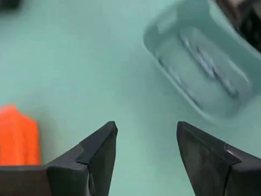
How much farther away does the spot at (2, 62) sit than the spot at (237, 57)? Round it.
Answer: roughly 12 cm
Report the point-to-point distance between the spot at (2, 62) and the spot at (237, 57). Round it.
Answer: roughly 42 cm
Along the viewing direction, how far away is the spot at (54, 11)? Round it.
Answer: roughly 36 cm
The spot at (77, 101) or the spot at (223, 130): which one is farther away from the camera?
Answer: the spot at (77, 101)
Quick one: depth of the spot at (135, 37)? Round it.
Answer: roughly 31 cm
